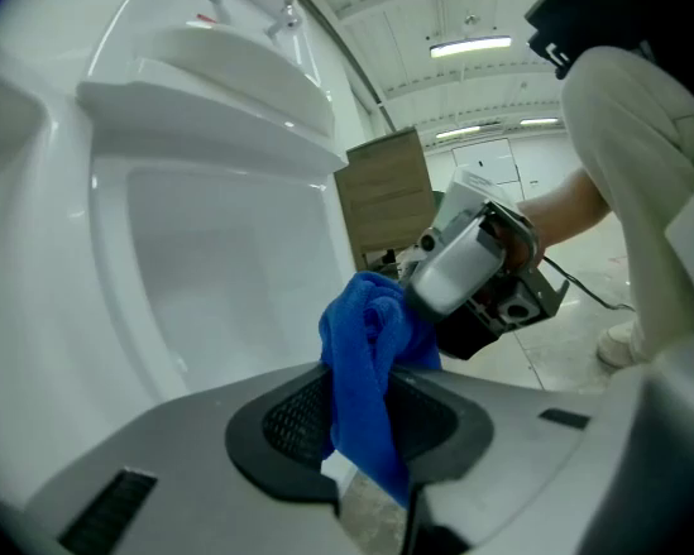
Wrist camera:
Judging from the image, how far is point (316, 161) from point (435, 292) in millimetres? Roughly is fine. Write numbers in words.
two hundred seventeen millimetres

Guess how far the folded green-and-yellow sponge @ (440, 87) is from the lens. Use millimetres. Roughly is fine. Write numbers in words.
folded green-and-yellow sponge not visible

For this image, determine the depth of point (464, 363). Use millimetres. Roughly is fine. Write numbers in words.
three hundred thirty-three millimetres

